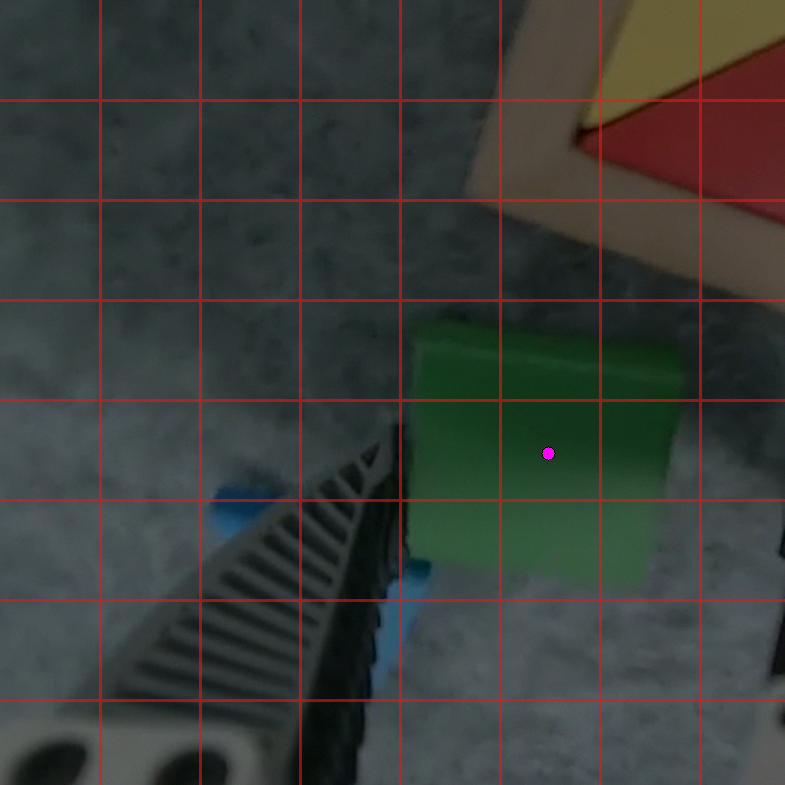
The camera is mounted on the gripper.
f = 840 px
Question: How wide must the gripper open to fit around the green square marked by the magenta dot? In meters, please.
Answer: about 0.034 metres

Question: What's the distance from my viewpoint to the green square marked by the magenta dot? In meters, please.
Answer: about 0.110 metres

